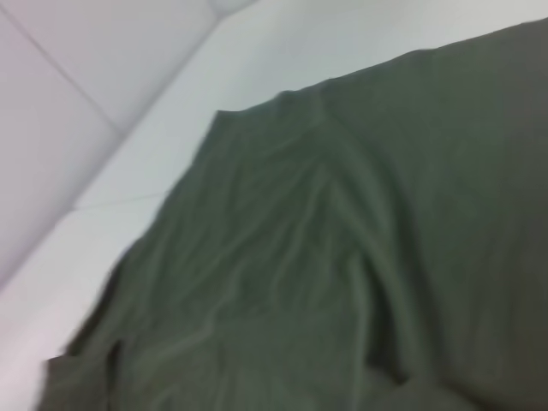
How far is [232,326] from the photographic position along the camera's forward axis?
1.367ft

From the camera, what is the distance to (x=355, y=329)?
340 mm

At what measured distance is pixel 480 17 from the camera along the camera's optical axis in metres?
0.543

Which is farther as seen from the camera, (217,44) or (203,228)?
(217,44)

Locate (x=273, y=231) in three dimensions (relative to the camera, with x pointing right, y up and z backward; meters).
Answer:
(-0.005, -0.022, -0.480)

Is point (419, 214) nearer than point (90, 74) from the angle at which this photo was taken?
Yes

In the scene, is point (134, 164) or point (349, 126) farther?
point (134, 164)

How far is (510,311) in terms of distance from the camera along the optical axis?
28.7 cm

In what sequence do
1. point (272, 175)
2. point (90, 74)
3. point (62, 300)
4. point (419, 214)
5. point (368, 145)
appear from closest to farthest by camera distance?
point (419, 214)
point (368, 145)
point (272, 175)
point (62, 300)
point (90, 74)

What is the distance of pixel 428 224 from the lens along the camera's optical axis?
14.52 inches

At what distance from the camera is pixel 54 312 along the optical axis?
65.5 centimetres

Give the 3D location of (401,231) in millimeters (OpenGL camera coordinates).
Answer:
(89, -17, -379)

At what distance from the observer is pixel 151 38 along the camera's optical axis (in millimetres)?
1109

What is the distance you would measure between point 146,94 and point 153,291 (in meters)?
0.674

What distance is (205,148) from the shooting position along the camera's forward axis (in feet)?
2.359

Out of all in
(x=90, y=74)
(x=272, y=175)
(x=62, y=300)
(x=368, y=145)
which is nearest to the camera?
(x=368, y=145)

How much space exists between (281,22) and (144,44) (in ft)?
1.062

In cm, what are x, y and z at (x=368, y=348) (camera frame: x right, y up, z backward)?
(5.5, -8.6, -32.1)

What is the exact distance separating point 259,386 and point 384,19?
0.521m

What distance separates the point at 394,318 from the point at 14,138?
0.806 metres

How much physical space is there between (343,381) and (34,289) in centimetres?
58.5

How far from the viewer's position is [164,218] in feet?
2.110

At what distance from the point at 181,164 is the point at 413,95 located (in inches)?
14.65
